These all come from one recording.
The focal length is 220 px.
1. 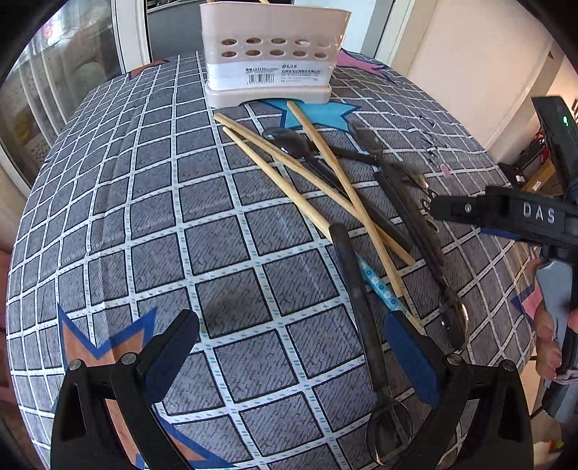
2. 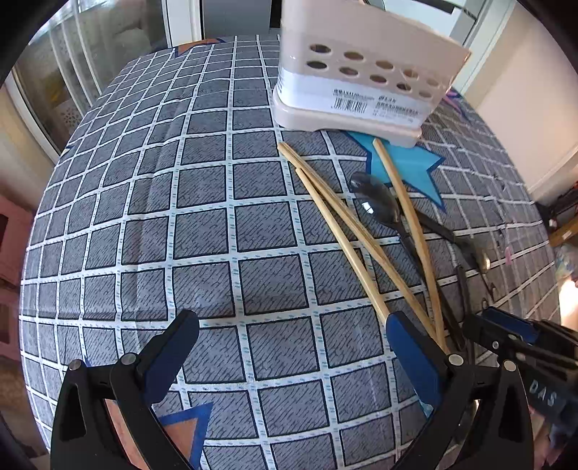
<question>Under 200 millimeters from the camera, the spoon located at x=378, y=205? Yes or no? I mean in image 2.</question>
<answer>yes</answer>
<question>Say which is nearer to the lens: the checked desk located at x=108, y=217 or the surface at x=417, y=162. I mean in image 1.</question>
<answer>When the checked desk located at x=108, y=217 and the surface at x=417, y=162 are compared by distance to the camera, the closer is the checked desk located at x=108, y=217.</answer>
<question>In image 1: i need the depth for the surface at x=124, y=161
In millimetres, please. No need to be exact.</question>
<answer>Relative to the camera, the surface at x=124, y=161 sits at a depth of 160 millimeters.</answer>
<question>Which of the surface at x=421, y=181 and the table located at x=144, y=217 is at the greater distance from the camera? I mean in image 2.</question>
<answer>For the surface at x=421, y=181 versus the table located at x=144, y=217, the deeper object is the surface at x=421, y=181.</answer>
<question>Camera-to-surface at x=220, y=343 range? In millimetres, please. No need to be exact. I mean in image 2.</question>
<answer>The distance from the camera to the surface at x=220, y=343 is 113 millimeters.</answer>
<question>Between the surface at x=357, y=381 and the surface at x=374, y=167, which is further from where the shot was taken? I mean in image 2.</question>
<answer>Between the surface at x=374, y=167 and the surface at x=357, y=381, the object deeper in the scene is the surface at x=374, y=167.</answer>
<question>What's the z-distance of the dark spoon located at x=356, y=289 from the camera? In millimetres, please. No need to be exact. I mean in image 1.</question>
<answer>The scene depth at the dark spoon located at x=356, y=289 is 126 millimeters.</answer>
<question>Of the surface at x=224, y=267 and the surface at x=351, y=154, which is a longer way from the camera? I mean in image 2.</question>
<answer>In terms of distance to the camera, between the surface at x=224, y=267 and the surface at x=351, y=154 the larger belongs to the surface at x=351, y=154.</answer>
